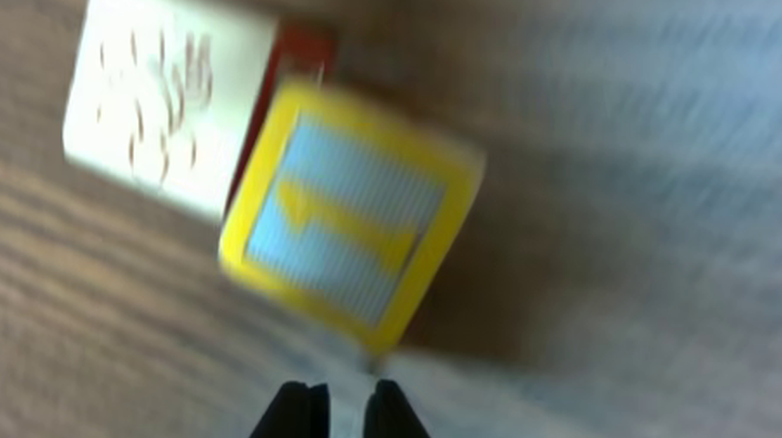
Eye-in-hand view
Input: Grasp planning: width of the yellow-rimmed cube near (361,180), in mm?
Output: 29 mm
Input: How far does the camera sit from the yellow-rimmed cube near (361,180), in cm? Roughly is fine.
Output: 8 cm
